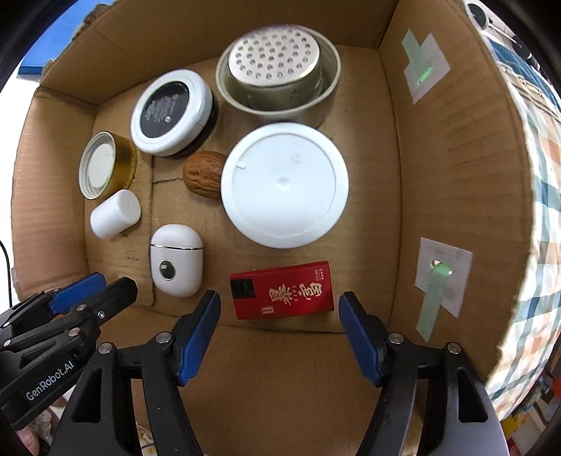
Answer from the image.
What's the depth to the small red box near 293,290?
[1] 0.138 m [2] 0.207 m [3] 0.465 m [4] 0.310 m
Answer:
1
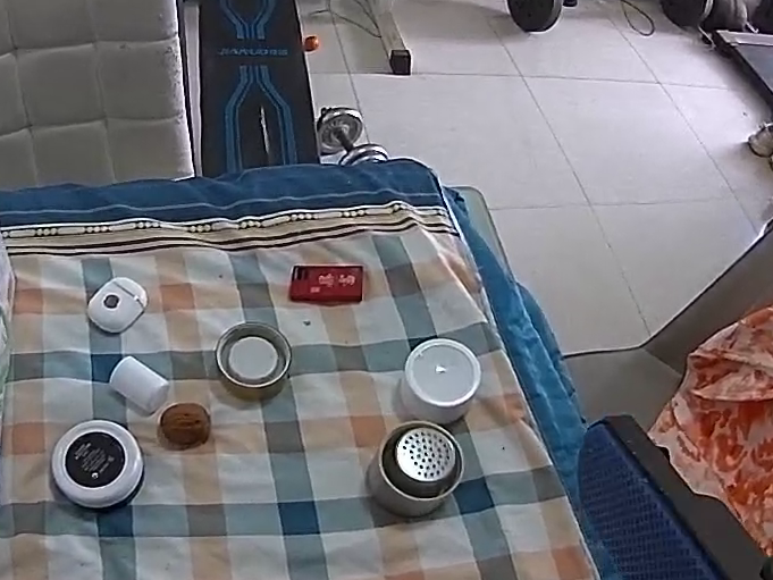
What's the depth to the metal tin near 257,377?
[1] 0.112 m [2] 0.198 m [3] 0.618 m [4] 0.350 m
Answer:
3
